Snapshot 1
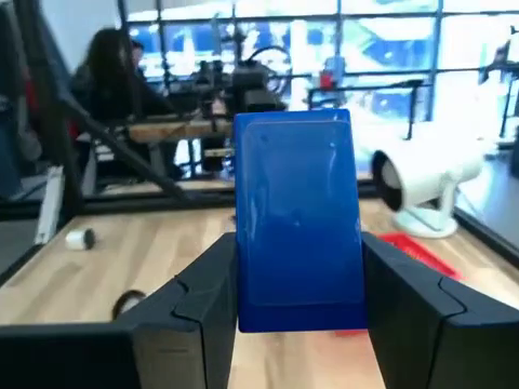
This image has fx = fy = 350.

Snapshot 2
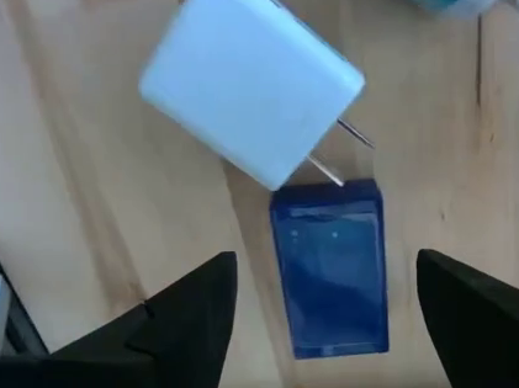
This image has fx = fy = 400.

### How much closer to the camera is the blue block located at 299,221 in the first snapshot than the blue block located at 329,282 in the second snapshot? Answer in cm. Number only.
4.1

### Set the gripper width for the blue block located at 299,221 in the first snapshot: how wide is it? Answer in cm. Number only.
3.2

